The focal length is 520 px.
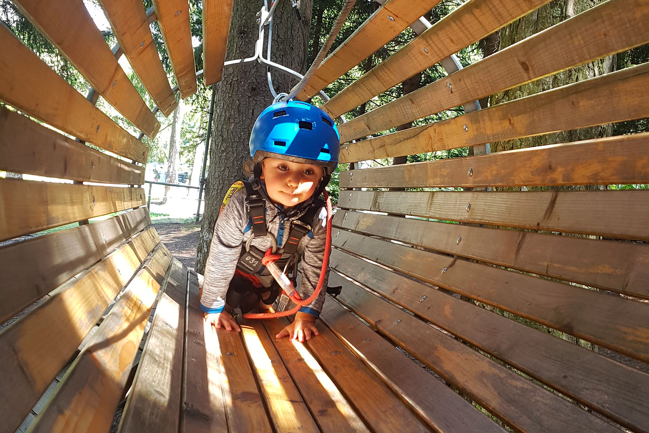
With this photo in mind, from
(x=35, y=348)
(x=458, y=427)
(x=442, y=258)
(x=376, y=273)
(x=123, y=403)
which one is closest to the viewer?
(x=35, y=348)

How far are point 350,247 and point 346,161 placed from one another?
3.43ft

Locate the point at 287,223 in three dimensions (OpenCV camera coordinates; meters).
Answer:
(-0.26, 0.05, 3.66)

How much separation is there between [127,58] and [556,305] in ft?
9.27

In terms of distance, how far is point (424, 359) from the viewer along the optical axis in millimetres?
2679

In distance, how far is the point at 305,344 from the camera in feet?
11.0

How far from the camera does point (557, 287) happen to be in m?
2.17

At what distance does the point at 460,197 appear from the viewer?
3.25m

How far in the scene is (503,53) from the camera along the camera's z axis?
273cm

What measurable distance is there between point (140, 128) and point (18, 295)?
132 inches

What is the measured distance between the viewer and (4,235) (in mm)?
1557

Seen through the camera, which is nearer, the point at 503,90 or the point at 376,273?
the point at 503,90

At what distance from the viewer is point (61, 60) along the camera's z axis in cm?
837

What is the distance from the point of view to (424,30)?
3.38 m

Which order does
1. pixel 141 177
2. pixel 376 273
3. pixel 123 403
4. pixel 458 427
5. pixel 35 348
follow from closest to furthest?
pixel 35 348 → pixel 458 427 → pixel 123 403 → pixel 376 273 → pixel 141 177

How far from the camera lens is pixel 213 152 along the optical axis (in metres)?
6.61

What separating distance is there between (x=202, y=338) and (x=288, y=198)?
3.34ft

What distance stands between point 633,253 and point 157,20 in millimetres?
2864

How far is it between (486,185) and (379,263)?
136cm

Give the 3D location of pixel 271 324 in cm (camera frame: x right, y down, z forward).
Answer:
(-40, 80, 389)

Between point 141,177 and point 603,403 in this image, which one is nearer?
point 603,403

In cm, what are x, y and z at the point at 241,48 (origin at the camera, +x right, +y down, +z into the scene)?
(-106, -213, 661)

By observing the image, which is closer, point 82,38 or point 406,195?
point 82,38
